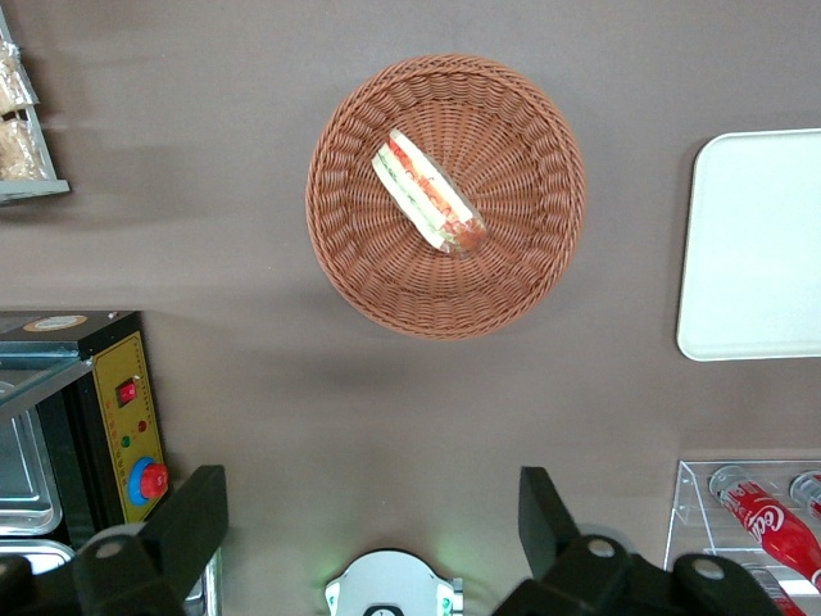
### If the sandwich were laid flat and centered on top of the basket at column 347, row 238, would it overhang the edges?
No

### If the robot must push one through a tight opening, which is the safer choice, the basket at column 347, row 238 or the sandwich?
The sandwich

